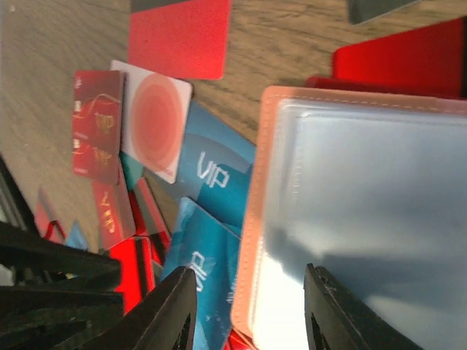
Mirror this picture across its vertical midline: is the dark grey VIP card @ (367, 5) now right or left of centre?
Left.
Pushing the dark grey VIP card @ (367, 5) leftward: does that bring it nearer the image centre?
Yes.
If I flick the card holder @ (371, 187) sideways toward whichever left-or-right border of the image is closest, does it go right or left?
Right.
